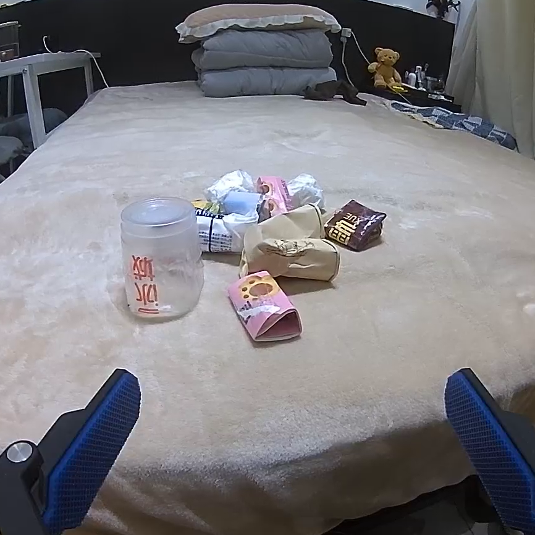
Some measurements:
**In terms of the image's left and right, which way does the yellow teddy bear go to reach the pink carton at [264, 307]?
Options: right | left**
left

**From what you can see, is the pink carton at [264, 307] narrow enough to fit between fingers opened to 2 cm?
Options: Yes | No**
No

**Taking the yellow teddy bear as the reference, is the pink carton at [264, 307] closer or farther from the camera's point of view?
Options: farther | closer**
closer

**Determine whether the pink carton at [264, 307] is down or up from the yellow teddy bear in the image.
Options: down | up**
down

